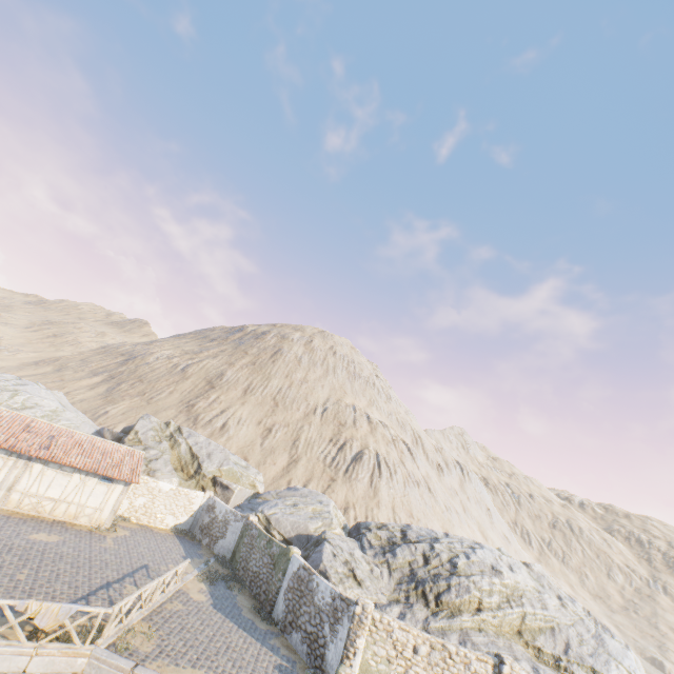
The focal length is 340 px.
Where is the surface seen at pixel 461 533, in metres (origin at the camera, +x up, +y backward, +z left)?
(-31.89, -54.72, -20.26)

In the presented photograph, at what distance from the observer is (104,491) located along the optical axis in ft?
69.9

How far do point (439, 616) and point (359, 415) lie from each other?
5330 cm

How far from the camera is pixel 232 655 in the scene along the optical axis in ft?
43.0

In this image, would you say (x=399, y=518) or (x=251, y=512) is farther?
(x=399, y=518)

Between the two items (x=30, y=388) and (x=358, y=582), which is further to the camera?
(x=30, y=388)

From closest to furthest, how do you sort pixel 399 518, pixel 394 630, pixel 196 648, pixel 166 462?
pixel 196 648 → pixel 394 630 → pixel 166 462 → pixel 399 518

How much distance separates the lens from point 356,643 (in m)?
13.3

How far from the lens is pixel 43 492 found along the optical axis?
1966 cm

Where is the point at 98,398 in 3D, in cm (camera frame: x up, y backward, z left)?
(-1035, -5659, 4006)

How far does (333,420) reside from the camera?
6588 centimetres

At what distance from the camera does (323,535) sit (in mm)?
22625

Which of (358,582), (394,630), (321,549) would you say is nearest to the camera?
(394,630)

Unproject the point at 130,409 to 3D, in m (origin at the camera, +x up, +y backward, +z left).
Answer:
(-11.69, -54.62, 33.54)

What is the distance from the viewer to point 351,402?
7688cm

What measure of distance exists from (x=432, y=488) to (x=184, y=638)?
56.0 meters

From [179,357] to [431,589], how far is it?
7032cm

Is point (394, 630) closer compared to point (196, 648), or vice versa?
point (196, 648)

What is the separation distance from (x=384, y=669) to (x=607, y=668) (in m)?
13.2

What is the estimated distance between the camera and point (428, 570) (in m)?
21.2

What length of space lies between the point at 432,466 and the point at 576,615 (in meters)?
56.1

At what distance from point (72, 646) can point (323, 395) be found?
214ft

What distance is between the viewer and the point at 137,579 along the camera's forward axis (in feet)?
53.5
